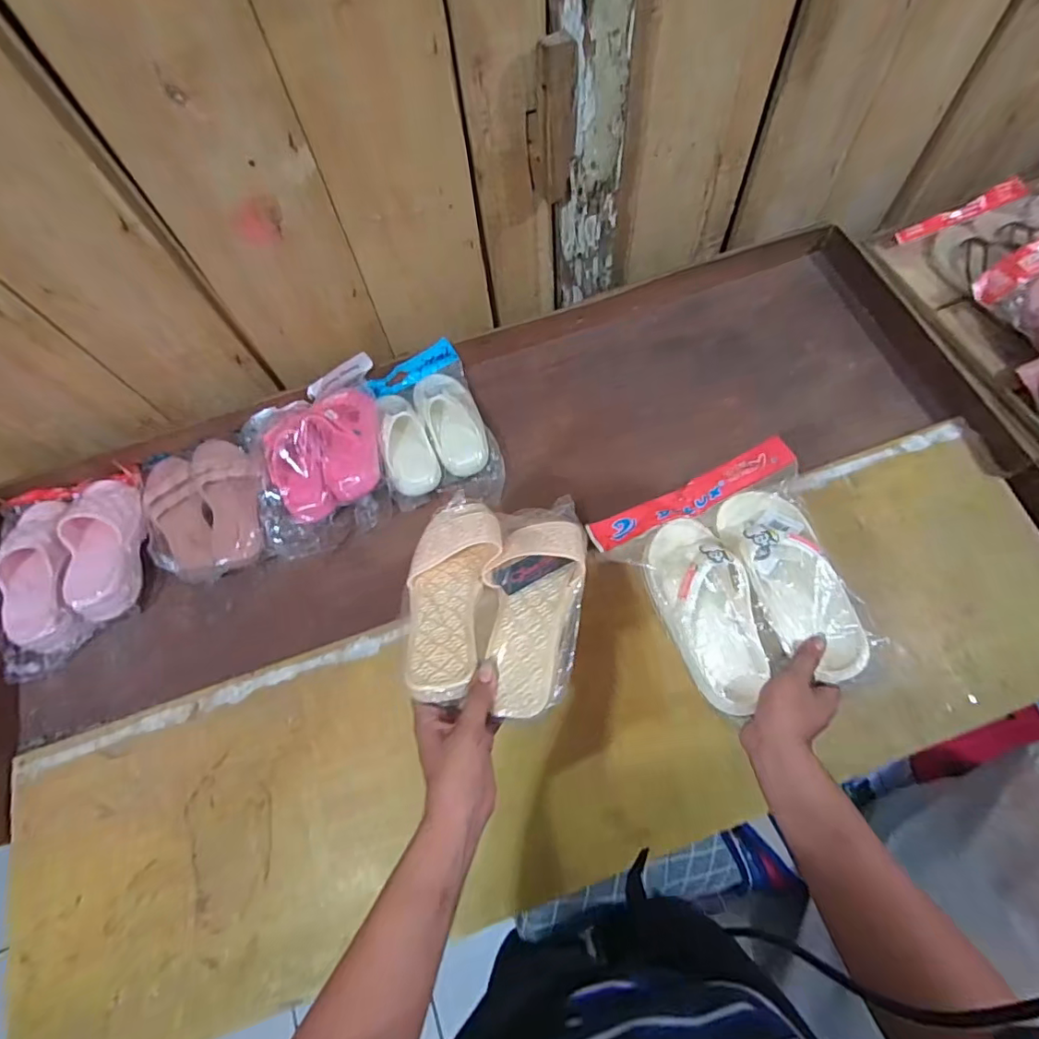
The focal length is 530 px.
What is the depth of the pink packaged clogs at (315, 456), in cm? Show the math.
Endpoints: (309, 385), (343, 541)
Real size ≈ 24.9 cm
Size in pixels = √((343 − 309)² + (541 − 385)²) = 160 px
Distance from the camera = focal length × real size / size in pixels = 530 × 24.9 / 160 = 82.5 cm
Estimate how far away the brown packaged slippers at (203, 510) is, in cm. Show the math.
Endpoints: (209, 439), (209, 579)
Real size ≈ 21.8 cm
Size in pixels = 579 − 439 = 140 px
Distance from the camera = focal length × real size / size in pixels = 530 × 21.8 / 140 = 82.5 cm
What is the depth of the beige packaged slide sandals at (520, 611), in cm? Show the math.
Endpoints: (495, 512), (495, 716)
Real size ≈ 20.7 cm
Size in pixels = 716 − 512 = 204 px
Distance from the camera = focal length × real size / size in pixels = 530 × 20.7 / 204 = 53.8 cm
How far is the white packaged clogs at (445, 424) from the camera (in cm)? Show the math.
Endpoints: (426, 348), (494, 505)
Real size ≈ 27.7 cm
Size in pixels = √((494 − 426)² + (505 − 348)²) = 171 px
Distance from the camera = focal length × real size / size in pixels = 530 × 27.7 / 171 = 85.9 cm
